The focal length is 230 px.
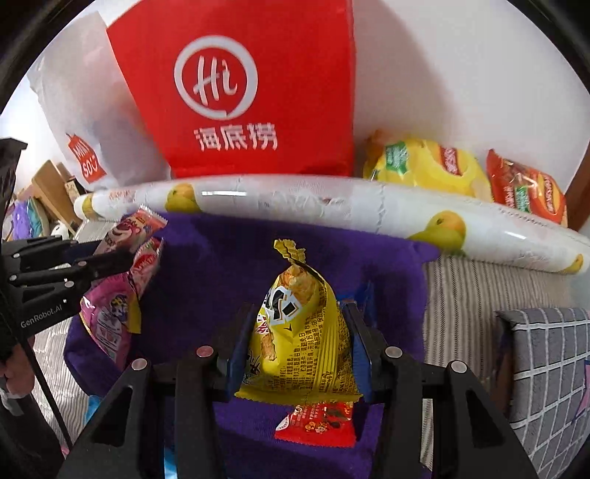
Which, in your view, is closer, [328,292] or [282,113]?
[328,292]

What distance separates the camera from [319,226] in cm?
18.8

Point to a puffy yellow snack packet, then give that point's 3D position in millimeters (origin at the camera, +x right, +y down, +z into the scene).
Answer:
[299, 339], at (0, 36, 87)

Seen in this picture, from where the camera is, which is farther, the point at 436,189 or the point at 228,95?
the point at 436,189

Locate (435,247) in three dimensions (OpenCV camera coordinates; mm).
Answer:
(113, -3, 165)

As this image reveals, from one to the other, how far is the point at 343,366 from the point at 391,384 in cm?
2.8

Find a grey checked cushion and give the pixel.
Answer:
[546,369]

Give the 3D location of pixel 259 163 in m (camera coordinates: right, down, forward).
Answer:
(-0.040, -0.087, 0.213)

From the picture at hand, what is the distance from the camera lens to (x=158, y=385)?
5.9 centimetres

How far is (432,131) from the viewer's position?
24.0cm

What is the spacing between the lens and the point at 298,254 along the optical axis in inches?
4.35

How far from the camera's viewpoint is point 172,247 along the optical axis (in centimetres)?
23.1

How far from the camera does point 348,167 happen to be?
0.677ft

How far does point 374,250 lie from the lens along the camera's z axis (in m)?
0.178

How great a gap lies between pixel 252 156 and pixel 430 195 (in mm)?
168

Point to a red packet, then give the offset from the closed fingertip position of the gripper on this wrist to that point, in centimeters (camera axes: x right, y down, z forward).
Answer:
(317,424), offset (1.0, 7.7, -1.3)

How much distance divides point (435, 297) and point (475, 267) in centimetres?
6.7

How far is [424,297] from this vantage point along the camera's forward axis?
0.476ft

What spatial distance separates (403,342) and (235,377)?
119mm

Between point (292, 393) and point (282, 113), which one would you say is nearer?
point (292, 393)
